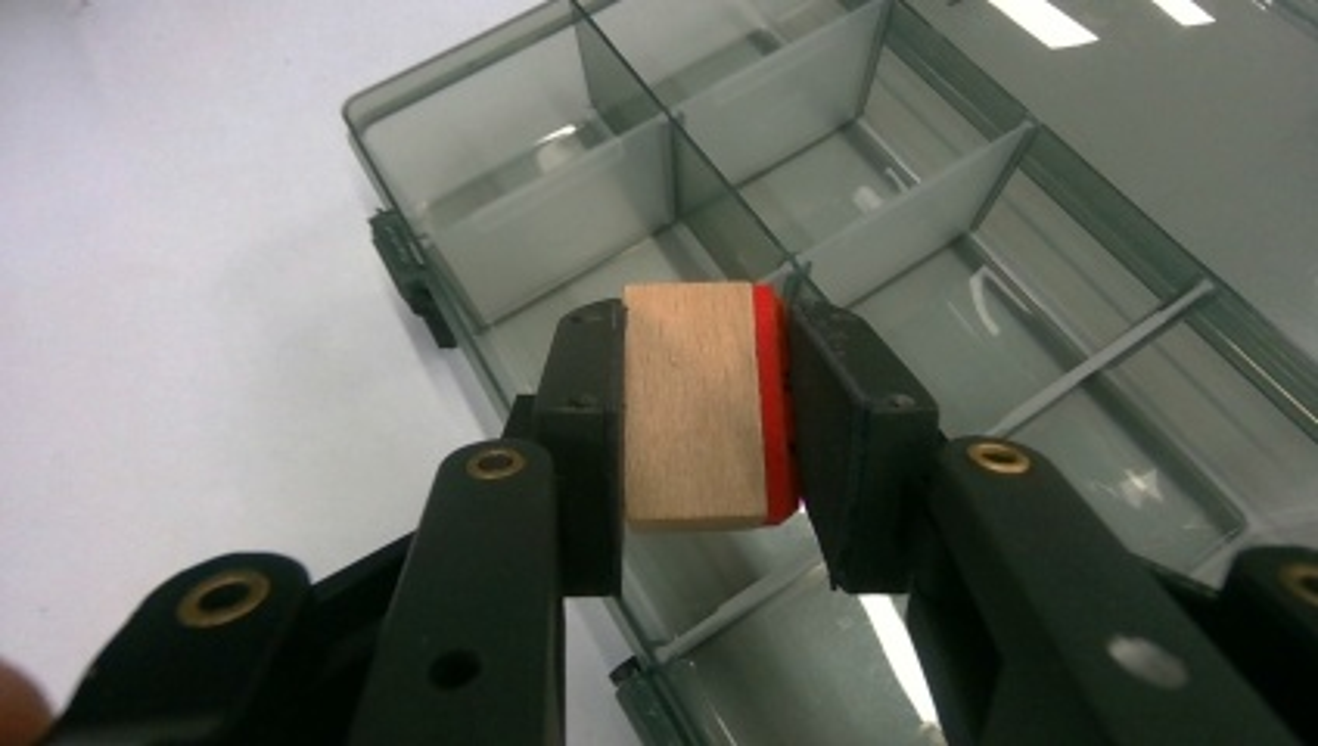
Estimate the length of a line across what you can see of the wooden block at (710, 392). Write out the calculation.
Physical size ≈ 3.6 cm
Edge pixels: (710, 284), (710, 526)
Apparent size = 526 - 284 = 242 px
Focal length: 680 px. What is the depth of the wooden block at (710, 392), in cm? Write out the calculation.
Depth = focal length · physical size / apparent size = 680 · 3.6 / 242 = 10.1 cm
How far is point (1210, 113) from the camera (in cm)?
19.3
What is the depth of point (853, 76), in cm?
18.0
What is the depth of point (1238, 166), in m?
0.185
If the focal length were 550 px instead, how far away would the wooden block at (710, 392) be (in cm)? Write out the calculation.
Depth = focal length · physical size / apparent size = 550 · 3.6 / 242 = 8.2 cm
